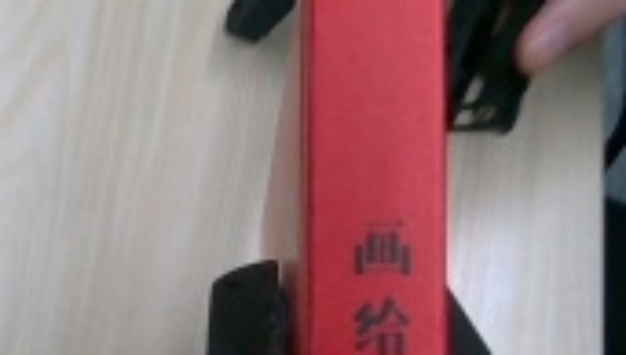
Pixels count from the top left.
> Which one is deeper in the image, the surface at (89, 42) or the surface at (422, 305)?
The surface at (89, 42).
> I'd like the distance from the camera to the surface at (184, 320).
29.3 cm.
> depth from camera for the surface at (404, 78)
7.5 cm.
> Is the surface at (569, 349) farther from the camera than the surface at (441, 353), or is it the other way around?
The surface at (569, 349).
